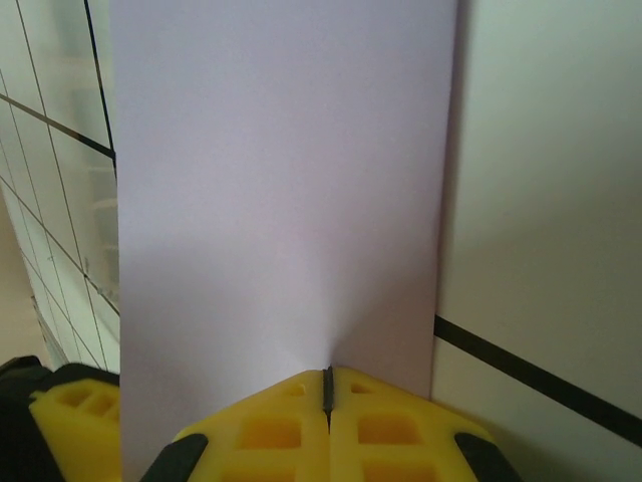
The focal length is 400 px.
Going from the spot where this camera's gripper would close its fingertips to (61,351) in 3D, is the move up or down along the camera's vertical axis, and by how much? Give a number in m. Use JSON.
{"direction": "down", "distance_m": 0.099}

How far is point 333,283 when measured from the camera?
0.273ft

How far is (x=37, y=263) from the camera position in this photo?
422 mm

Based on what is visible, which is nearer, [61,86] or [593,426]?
[593,426]

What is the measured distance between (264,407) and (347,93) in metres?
0.058

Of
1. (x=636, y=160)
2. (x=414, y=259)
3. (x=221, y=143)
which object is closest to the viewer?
(x=636, y=160)

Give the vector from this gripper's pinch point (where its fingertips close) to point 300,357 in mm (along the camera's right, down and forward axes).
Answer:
(-7, -6, 7)

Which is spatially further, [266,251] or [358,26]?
[266,251]

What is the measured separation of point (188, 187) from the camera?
0.106 meters

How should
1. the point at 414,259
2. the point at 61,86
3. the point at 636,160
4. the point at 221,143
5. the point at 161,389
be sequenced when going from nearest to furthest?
the point at 636,160 < the point at 414,259 < the point at 221,143 < the point at 161,389 < the point at 61,86

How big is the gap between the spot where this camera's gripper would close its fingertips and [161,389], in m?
0.073

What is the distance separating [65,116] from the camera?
195 mm

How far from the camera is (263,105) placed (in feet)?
0.269

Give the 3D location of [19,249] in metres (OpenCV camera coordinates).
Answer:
(-0.401, 0.006, 0.522)

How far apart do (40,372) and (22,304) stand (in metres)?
0.509

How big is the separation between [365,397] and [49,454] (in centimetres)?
13.5

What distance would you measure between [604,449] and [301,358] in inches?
2.49

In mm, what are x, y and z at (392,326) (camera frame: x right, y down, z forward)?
(14, 16, 76)

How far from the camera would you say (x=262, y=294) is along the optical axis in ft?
0.337

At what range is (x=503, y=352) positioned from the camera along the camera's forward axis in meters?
0.061

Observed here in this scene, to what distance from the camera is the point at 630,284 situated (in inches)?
1.85

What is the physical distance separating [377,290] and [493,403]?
2.7 centimetres

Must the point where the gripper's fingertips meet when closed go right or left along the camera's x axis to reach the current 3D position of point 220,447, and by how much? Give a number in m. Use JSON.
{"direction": "left", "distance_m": 0.018}

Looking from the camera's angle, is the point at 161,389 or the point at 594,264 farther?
the point at 161,389

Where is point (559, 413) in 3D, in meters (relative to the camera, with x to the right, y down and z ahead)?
(0.035, 0.025, 0.058)

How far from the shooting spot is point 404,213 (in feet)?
0.219
